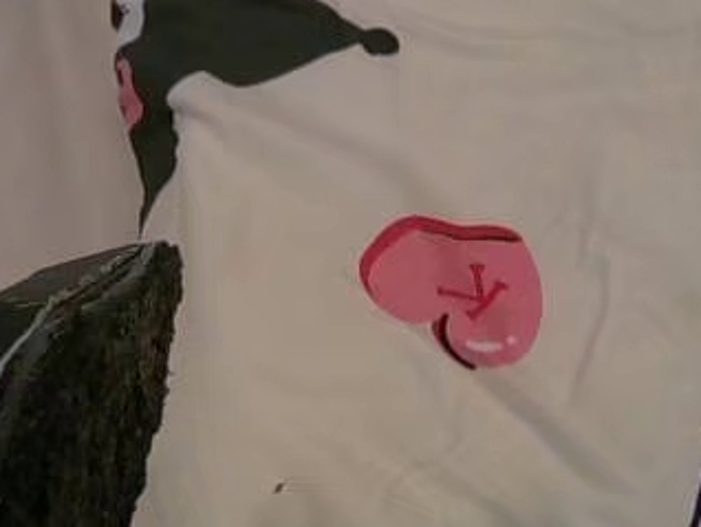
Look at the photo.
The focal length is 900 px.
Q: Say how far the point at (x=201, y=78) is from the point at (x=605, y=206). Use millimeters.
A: 196 millimeters.
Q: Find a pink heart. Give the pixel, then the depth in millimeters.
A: (x=457, y=292), 350 millimeters
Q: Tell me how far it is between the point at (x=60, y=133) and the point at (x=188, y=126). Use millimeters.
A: 120 millimeters.
